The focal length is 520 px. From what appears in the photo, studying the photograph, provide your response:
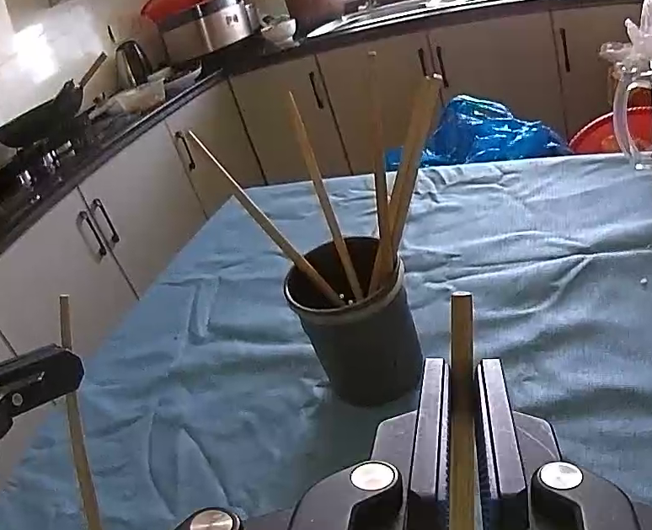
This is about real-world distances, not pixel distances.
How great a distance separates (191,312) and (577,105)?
4.176ft

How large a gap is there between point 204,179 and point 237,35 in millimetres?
531

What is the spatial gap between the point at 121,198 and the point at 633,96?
4.359 feet

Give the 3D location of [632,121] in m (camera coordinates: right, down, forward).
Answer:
(0.575, -0.277, 0.837)

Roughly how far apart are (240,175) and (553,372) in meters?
1.586

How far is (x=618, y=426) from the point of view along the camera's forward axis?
0.283 metres

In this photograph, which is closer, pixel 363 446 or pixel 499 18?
pixel 363 446

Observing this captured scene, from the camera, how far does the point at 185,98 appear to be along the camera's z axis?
1537 millimetres

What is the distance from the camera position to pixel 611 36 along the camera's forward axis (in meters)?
1.174

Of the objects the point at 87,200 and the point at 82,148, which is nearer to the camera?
the point at 87,200

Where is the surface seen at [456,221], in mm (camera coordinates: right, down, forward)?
(140, -47, 544)

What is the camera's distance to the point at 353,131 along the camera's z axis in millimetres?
1675

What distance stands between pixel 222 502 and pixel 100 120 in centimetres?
151.7

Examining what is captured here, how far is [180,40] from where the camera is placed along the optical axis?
5.485 feet

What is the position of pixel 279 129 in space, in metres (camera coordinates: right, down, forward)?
(-0.176, -0.469, 1.779)

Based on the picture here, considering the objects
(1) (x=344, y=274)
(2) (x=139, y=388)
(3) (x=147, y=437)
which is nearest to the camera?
(1) (x=344, y=274)

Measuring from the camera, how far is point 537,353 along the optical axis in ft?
1.181

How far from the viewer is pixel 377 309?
330 mm

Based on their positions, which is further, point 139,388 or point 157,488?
point 139,388

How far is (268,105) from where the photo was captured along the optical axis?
1.731m

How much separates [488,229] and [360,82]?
1179 millimetres

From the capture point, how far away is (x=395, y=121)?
1.594 metres

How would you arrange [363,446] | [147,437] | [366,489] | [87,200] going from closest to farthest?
[366,489], [363,446], [147,437], [87,200]
